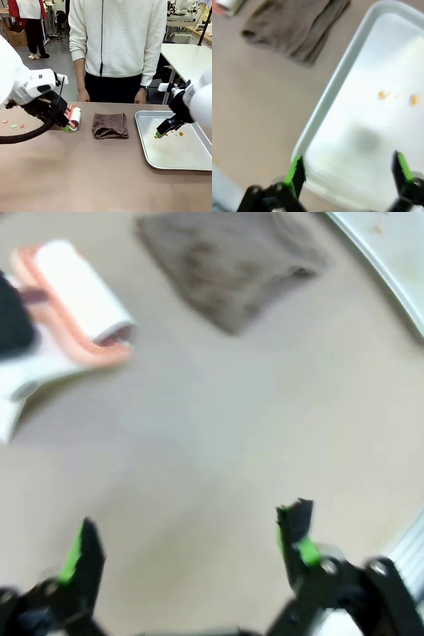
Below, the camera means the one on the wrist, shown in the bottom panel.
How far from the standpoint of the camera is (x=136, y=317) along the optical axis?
0.949ft

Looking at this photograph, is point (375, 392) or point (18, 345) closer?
point (18, 345)

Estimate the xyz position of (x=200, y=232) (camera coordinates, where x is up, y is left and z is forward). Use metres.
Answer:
(0.206, 0.009, 0.299)

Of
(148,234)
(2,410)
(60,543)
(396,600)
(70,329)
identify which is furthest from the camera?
(148,234)

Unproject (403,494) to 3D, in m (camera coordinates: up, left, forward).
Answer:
(-0.087, -0.247, 0.353)

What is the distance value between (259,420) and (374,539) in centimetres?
21.3

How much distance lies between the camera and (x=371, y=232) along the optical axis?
0.365 meters

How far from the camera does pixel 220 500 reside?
0.979ft

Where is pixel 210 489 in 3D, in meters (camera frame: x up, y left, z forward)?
(-0.061, 0.001, 0.297)

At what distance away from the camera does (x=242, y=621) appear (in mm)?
299

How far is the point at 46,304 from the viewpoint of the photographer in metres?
0.210

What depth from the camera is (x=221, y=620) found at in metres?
0.294

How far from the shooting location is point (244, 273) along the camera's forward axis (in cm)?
28.7

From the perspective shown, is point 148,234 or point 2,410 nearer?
point 2,410

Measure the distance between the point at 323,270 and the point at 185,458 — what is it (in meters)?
0.273

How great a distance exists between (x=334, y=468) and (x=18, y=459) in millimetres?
322

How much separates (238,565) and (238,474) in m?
0.094

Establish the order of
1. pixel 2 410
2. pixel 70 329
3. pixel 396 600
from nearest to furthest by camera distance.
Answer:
pixel 396 600 < pixel 70 329 < pixel 2 410

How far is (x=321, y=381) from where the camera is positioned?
1.076 ft

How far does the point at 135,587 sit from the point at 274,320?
1.000 ft

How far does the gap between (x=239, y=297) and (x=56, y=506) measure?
0.259 m

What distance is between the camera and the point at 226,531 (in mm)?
299
